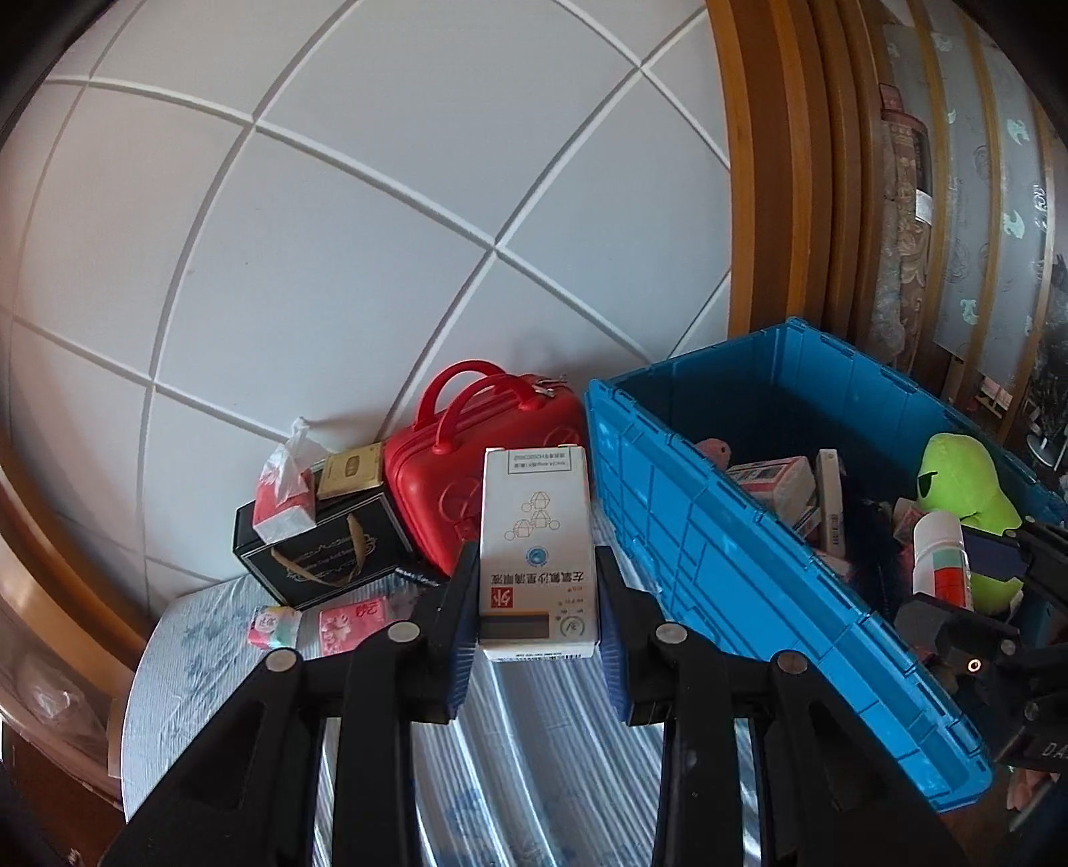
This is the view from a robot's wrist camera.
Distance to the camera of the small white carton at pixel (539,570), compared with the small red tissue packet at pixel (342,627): closer.
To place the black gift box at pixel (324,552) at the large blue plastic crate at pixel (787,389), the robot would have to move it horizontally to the right in the image.
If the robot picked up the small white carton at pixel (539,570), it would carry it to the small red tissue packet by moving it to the left in the frame.
